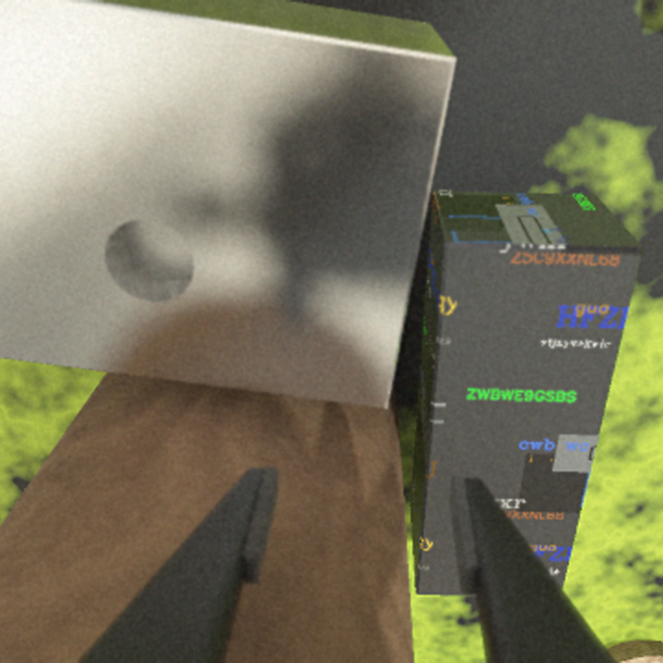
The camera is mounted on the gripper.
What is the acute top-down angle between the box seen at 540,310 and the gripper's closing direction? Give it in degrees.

89°.

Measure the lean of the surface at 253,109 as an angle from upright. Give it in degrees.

90°.

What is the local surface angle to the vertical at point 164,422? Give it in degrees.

1°.

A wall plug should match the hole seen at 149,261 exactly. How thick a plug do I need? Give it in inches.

0.6 inches.

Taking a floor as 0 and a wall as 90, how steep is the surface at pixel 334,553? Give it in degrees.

89°.

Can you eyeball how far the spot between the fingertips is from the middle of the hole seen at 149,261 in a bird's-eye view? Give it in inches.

1.8 inches.

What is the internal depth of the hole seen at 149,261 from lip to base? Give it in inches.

0.4 inches.

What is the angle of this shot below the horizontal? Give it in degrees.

61°.

